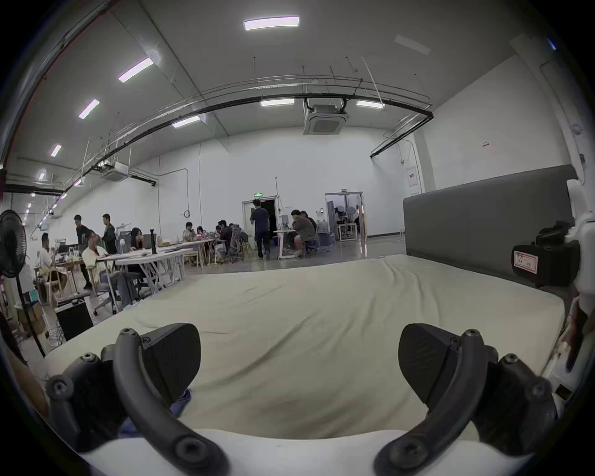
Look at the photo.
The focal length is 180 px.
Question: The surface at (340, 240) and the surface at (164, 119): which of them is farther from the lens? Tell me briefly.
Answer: The surface at (340, 240), it's more distant.

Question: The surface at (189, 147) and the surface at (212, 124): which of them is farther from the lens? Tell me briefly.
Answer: The surface at (189, 147), it's more distant.

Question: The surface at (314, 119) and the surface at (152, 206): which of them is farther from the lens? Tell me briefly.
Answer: The surface at (152, 206), it's more distant.

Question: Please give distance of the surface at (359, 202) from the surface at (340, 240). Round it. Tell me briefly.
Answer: Around 191 cm.

